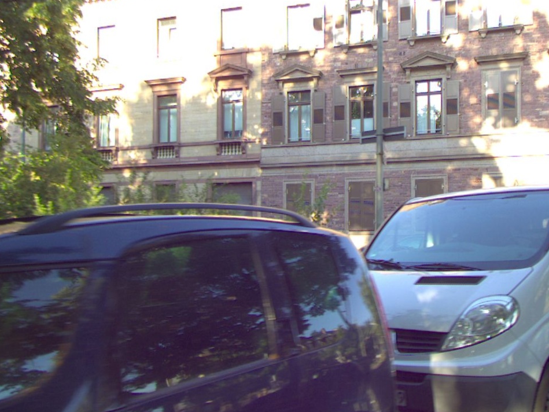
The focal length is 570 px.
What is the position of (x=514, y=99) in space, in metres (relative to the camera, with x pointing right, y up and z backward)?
(9.58, 4.10, -22.94)

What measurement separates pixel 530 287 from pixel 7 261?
316 centimetres

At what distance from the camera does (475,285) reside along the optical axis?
389cm

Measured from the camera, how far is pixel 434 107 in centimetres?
2422

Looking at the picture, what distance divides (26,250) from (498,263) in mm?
3262

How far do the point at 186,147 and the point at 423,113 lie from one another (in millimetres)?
10851

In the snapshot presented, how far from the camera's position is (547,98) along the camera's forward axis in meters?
22.0

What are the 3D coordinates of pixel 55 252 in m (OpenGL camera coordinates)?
(-0.75, -0.15, -1.97)

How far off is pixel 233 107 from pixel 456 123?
9.95 m

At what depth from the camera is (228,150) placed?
26.4m

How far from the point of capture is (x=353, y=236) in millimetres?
3022

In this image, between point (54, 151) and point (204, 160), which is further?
point (204, 160)

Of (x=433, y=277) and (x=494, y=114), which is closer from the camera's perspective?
(x=433, y=277)

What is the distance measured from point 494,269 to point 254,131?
22.5m

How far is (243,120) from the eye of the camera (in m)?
26.2

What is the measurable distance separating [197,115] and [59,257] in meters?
25.6

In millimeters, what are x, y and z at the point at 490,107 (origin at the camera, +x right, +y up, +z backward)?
(8545, 3742, -22677)

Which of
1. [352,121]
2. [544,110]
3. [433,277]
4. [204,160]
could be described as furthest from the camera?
[204,160]

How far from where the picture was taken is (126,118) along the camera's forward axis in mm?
28360

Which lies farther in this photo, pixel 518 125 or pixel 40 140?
pixel 518 125

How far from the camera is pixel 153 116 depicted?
27886 millimetres

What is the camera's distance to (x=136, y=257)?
6.99 ft

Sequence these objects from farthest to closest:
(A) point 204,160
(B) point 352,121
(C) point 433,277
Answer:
(A) point 204,160 → (B) point 352,121 → (C) point 433,277
